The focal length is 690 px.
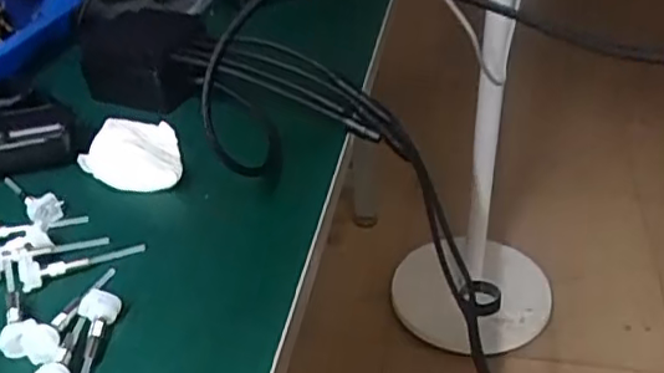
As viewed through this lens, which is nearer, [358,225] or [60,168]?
[60,168]

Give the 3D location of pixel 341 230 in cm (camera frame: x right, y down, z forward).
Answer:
(1.7, 8.2, 129.2)

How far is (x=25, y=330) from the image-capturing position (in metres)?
0.329

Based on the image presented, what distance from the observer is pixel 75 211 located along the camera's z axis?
0.417 meters

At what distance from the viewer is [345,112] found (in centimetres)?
45.8

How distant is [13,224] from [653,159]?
3.172ft

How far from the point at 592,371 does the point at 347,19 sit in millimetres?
771

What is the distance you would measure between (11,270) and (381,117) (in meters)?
0.246

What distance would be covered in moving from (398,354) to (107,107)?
711 millimetres

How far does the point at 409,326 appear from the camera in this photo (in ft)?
3.587

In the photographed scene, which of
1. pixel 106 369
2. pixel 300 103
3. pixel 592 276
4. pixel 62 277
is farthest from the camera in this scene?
pixel 592 276

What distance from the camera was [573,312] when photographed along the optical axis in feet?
3.798

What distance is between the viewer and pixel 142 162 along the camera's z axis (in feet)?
1.456

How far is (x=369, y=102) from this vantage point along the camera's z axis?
47.1 cm

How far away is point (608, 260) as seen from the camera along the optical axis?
112.3 cm

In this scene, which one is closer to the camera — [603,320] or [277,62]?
[277,62]

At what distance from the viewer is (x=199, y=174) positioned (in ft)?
1.442

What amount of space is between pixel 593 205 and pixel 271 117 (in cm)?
78.5

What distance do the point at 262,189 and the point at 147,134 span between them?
97 millimetres

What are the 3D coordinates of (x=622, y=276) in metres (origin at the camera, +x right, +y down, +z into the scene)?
(0.475, 0.148, 1.134)

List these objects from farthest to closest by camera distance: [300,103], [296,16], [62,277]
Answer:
[296,16] > [300,103] > [62,277]

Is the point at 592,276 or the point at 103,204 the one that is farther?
the point at 592,276

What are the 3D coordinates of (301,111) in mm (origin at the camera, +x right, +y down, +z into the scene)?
(-20, -51, 465)
